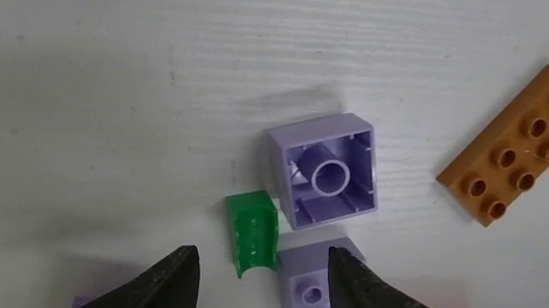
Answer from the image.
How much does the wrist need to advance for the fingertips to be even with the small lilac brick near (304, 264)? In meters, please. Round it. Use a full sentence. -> Only counting the approach direction, the small lilac brick near (304, 264) is forward of the fingertip plane by 0.01m.
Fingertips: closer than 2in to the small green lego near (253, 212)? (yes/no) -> Yes.
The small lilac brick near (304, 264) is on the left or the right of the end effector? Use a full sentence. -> In the photo, the small lilac brick near (304, 264) is found to the right of the gripper.
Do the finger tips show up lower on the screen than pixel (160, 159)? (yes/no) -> Yes.
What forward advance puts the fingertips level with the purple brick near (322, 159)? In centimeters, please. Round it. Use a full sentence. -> The approach-axis offset between the TCP and the purple brick near (322, 159) is 2cm.
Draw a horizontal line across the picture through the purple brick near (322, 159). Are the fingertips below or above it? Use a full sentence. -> In the picture, the fingertips are below the purple brick near (322, 159).
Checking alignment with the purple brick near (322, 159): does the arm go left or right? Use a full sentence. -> Relative to the end effector, the purple brick near (322, 159) falls on the right.
